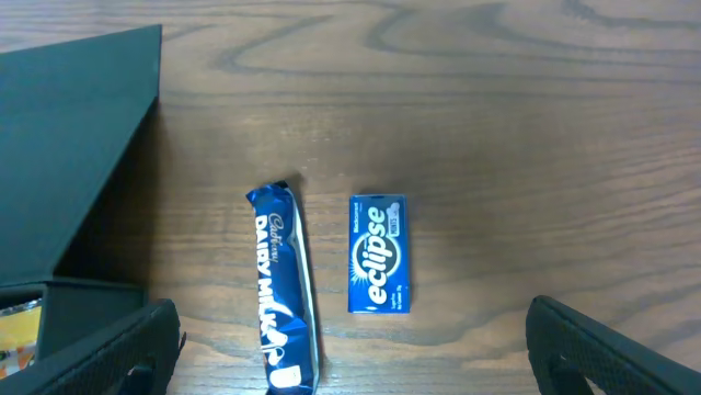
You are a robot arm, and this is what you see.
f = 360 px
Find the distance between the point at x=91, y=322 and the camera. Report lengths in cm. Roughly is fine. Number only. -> 21
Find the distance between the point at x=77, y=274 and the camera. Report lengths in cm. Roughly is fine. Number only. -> 27
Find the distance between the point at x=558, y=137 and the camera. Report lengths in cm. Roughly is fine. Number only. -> 27
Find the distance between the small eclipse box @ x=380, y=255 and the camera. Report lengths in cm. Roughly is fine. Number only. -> 23
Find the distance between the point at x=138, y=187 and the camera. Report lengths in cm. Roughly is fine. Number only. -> 29
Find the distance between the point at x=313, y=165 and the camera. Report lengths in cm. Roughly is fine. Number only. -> 28
